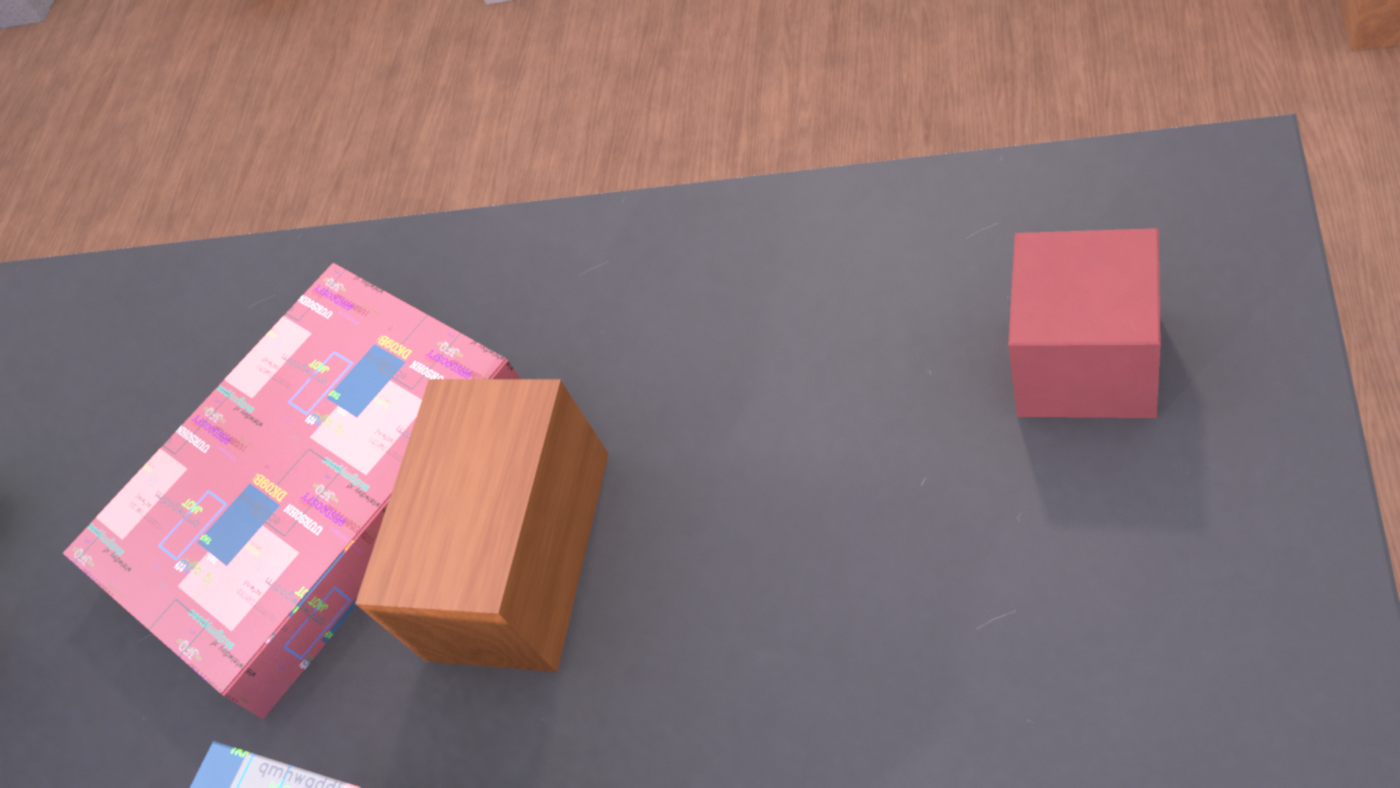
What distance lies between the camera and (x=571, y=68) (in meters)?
1.864

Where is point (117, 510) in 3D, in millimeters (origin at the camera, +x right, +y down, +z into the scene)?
(-255, 51, 561)

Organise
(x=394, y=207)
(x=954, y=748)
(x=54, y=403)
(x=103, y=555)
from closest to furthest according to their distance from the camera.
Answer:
(x=954, y=748), (x=103, y=555), (x=54, y=403), (x=394, y=207)

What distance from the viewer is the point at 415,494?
1.593 feet

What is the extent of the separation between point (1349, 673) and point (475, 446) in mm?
315

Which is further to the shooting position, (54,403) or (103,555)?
(54,403)

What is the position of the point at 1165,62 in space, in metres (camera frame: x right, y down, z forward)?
(0.573, -0.408, 1.576)

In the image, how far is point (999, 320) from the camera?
52.8 cm

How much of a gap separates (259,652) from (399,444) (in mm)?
100

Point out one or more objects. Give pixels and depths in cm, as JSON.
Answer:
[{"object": "block", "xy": [487, 524], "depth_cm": 46.9}, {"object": "book", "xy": [277, 488], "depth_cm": 54.4}]

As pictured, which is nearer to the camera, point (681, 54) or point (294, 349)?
point (294, 349)

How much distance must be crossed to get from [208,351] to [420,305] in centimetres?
11.5

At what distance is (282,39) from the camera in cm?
209.4

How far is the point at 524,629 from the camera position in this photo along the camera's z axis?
0.468m

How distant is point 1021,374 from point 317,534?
0.288m

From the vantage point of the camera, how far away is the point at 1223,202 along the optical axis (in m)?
0.530

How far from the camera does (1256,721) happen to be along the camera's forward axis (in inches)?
16.50

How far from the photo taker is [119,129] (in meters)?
2.080
